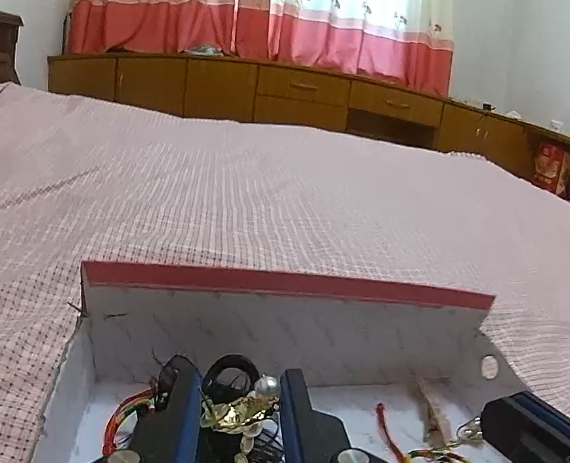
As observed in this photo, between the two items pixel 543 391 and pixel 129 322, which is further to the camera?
pixel 543 391

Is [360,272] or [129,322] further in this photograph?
[360,272]

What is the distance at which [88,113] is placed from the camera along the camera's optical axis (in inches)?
37.26

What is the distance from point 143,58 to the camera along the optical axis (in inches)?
74.89

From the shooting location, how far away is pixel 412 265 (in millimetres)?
453

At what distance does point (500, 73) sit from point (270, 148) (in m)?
2.599

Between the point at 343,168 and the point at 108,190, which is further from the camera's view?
the point at 343,168

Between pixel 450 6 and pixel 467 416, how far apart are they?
110.85 inches

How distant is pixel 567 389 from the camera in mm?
277

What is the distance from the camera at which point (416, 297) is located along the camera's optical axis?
0.249 meters

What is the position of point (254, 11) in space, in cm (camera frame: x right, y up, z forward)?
(-14.1, 130.4, 213.1)

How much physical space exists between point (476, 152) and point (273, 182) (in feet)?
6.705

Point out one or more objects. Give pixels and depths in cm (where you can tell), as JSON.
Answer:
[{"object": "red cord bracelet", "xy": [394, 449]}, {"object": "red cardboard box", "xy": [289, 286], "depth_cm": 23.1}]

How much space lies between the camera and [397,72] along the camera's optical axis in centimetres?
248.6

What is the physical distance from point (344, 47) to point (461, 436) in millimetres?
2533

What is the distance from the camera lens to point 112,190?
0.534m

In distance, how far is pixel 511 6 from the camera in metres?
2.453

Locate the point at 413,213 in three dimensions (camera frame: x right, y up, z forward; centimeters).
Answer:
(21.1, 3.3, 64.4)
